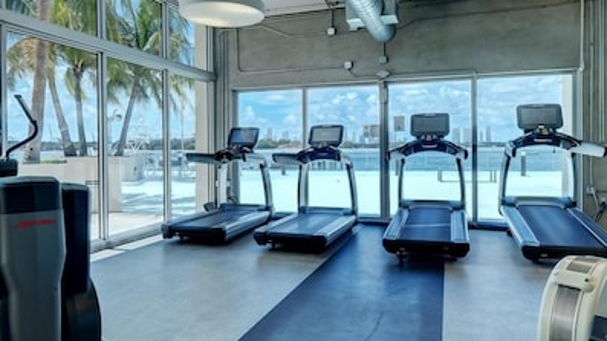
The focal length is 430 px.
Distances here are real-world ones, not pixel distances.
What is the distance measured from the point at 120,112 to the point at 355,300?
13.7 ft

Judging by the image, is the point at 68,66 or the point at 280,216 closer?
the point at 68,66

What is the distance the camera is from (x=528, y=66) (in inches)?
248

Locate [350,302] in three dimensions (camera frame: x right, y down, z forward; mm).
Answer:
(386, 1071, 3549)

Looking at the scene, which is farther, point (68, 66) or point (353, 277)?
point (68, 66)

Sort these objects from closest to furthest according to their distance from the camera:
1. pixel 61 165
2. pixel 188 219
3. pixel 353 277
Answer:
pixel 353 277
pixel 61 165
pixel 188 219

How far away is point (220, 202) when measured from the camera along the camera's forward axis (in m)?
7.82

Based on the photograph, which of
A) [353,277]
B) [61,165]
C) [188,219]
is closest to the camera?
[353,277]

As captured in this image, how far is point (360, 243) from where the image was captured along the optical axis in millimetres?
5624

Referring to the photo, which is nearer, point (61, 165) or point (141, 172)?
point (61, 165)

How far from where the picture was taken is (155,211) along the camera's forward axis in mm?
6732

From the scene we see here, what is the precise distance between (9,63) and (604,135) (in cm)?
748

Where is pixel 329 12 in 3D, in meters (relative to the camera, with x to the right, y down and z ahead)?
(0.44, -2.69, 7.24)

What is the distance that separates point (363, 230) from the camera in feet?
21.5

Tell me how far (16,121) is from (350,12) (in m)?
4.47

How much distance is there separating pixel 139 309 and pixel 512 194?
547 centimetres

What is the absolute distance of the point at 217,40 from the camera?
7.87 m

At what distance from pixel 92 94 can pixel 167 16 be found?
212 cm

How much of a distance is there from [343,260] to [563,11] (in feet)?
15.8

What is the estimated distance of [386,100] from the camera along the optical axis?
7055 millimetres

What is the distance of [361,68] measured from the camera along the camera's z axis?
708cm

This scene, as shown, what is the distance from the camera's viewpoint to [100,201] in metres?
5.47

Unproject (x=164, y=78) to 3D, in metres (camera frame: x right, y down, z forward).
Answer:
(-2.17, -1.44, 6.66)
